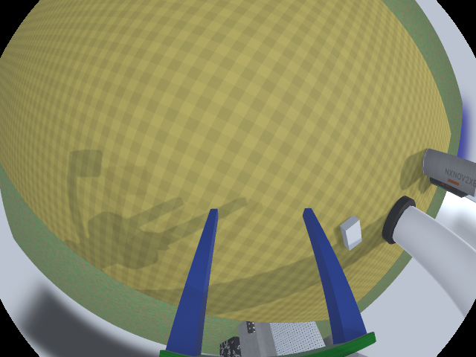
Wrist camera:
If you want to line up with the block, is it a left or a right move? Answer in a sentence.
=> In the photo, the block is found to the right of the gripper.
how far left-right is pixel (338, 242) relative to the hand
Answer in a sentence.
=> The off-center distance of pixel (338, 242) from the gripper centerline is 12.1 centimetres right.
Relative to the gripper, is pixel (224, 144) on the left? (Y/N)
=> Y
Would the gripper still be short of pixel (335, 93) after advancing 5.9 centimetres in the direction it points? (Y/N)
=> Y
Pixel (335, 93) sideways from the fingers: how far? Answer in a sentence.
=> Relative to the jaws, the side-to-side position of pixel (335, 93) is 7.8 centimetres right.
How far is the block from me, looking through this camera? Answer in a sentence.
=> Looking through the camera, the block is about 16.9 centimetres away.
